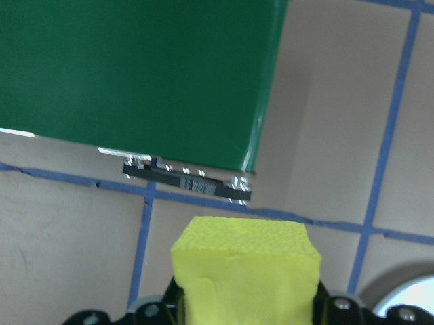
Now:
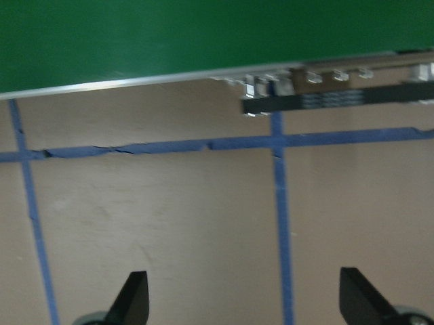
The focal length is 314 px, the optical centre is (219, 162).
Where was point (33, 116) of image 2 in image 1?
out of view
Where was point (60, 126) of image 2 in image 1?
out of view
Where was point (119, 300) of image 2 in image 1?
on the gripper
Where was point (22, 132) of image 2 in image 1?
out of view
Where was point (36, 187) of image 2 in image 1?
out of view
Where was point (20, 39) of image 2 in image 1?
out of view
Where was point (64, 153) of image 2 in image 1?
out of view
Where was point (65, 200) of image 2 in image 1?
out of view
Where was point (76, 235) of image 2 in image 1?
out of view
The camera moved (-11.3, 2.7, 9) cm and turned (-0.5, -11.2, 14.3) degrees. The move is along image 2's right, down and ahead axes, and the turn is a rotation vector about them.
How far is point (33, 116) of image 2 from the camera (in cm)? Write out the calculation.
In image 1: out of view, so can't triangulate
Estimated depth: about 30.8 cm
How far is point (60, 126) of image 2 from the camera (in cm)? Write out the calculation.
In image 1: out of view, so can't triangulate
Estimated depth: about 30.5 cm
